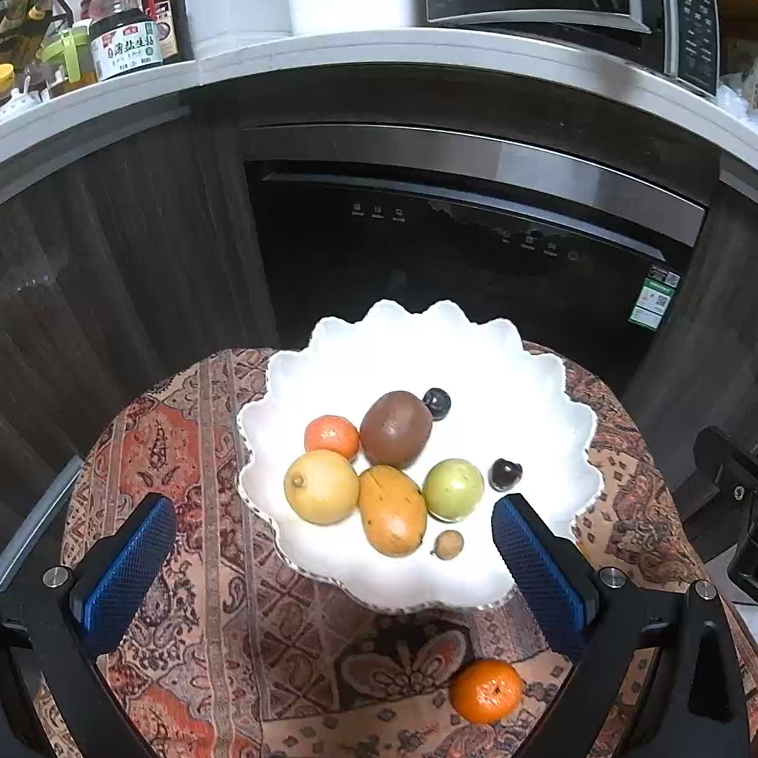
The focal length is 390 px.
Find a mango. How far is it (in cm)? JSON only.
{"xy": [392, 510], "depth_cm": 26.3}
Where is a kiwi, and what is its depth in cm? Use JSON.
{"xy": [396, 428], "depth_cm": 29.9}
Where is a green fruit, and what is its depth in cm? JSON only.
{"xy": [453, 489], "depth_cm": 26.5}
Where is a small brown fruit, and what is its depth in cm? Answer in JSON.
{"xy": [446, 544], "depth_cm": 25.9}
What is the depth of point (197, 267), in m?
0.533
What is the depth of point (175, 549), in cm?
28.7
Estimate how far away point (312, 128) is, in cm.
39.5
